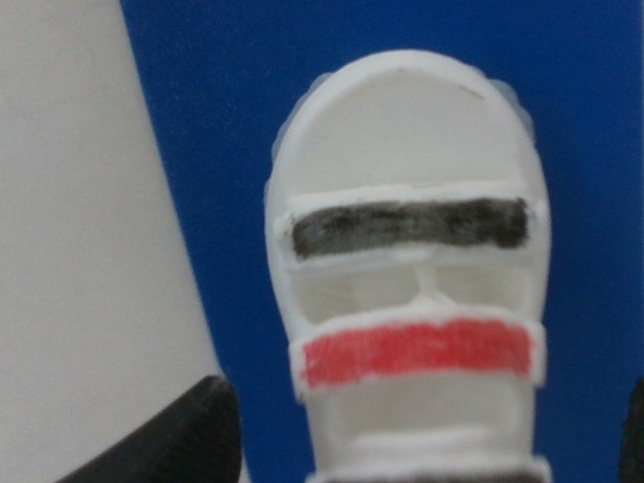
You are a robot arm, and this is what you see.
Work out how much the end effector should move sideways and vertically to point at the white strapped shoe at column 410, row 283. (Unit: m)
=> The lateral and vertical move bringing the gripper in line with the white strapped shoe at column 410, row 283 is 0.004 meters to the left and 0.025 meters up.
If I'm looking through this camera, how far away is the white strapped shoe at column 410, row 283 (m)?
=> Looking through the camera, the white strapped shoe at column 410, row 283 is about 0.116 meters away.
